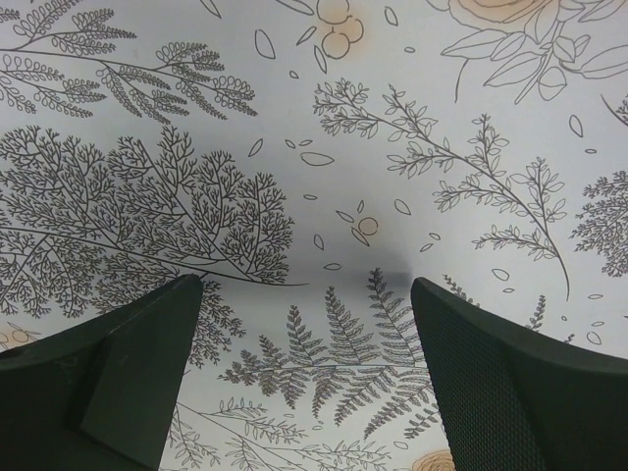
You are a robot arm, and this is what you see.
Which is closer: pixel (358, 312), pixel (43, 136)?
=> Pixel (43, 136)
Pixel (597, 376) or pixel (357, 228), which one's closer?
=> Pixel (597, 376)
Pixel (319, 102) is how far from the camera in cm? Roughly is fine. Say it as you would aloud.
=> Twelve centimetres
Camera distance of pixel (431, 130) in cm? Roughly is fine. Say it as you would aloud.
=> Thirteen centimetres
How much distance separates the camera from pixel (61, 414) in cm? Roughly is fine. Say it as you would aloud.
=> Seven centimetres
